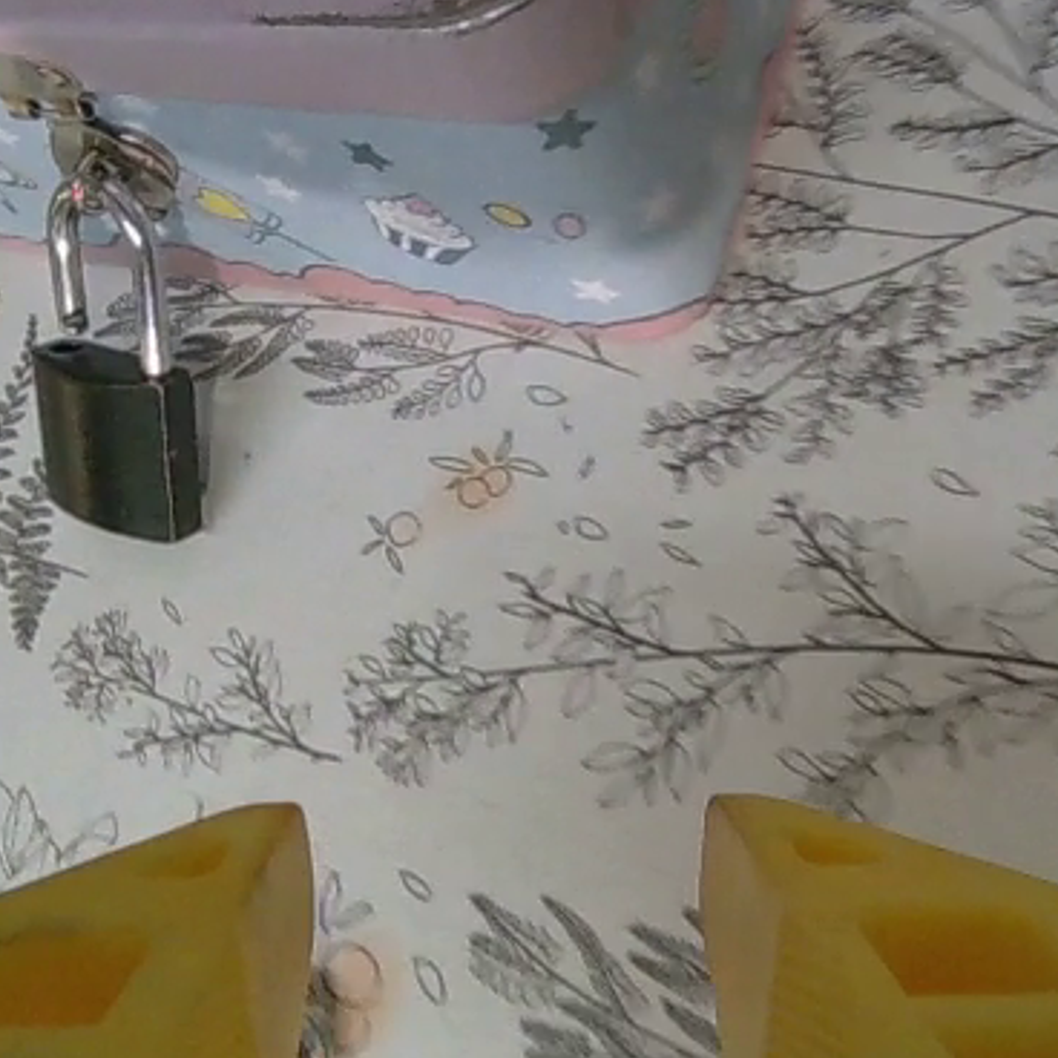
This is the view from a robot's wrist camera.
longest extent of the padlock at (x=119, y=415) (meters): 0.059
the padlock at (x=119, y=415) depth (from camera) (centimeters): 17.9
